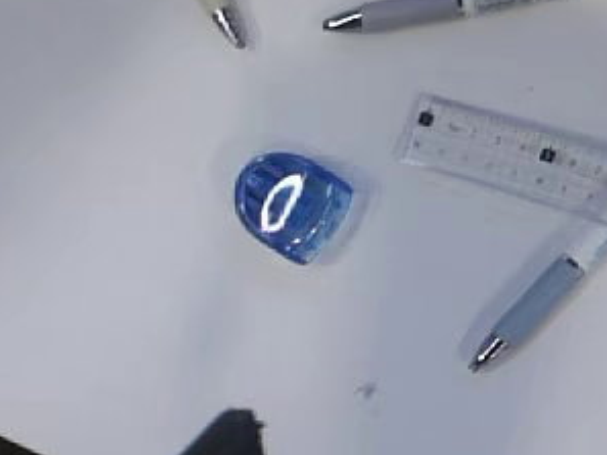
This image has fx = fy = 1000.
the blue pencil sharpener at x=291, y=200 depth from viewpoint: 37.0 centimeters.
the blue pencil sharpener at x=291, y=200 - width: 4.1 centimeters.
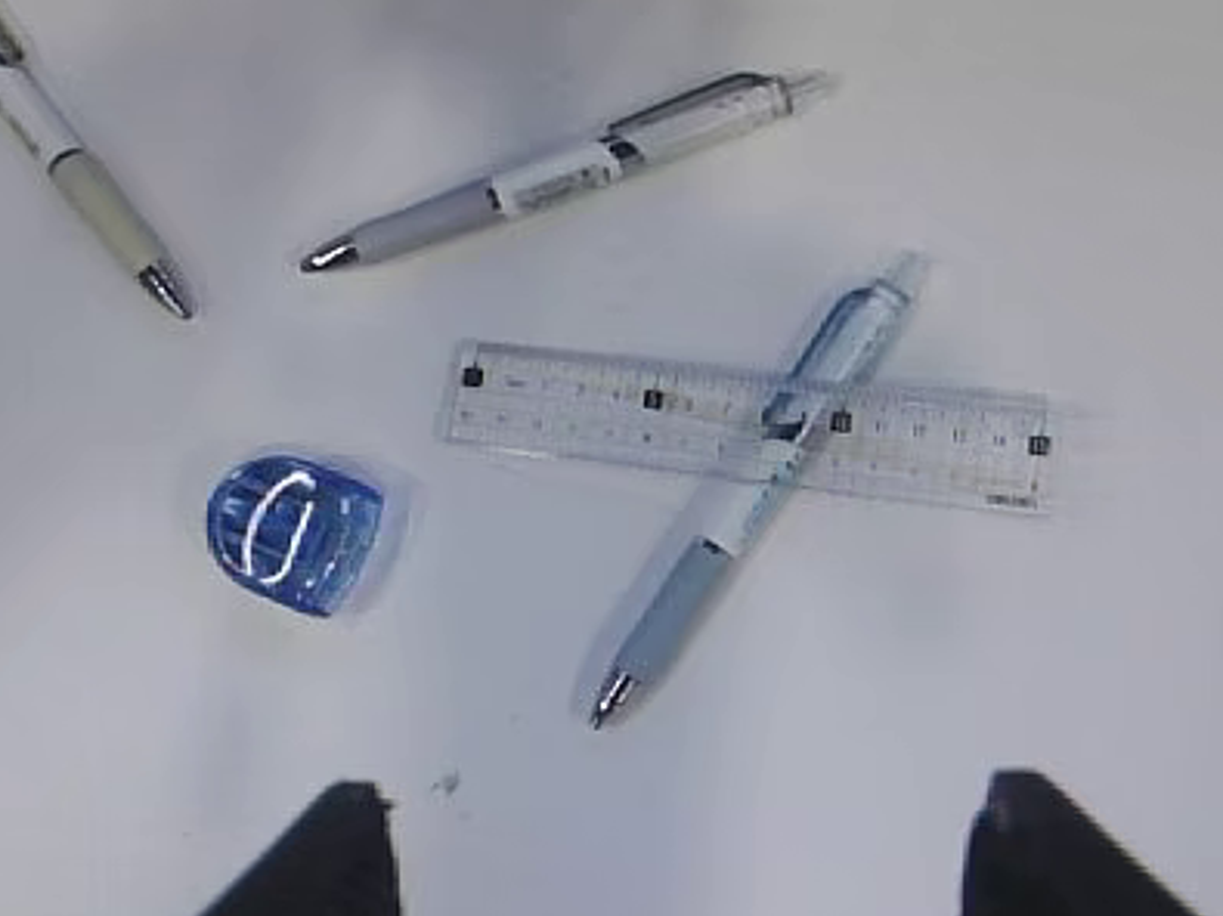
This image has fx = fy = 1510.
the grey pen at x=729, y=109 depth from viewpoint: 40.6 centimeters.
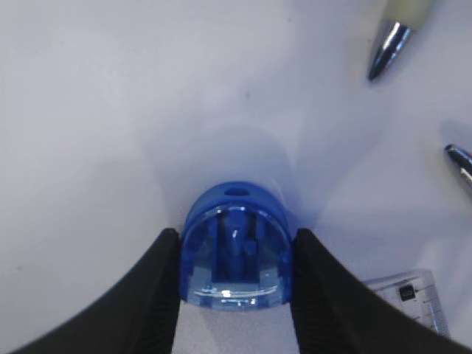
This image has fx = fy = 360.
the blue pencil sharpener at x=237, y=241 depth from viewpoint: 11.0 centimeters.
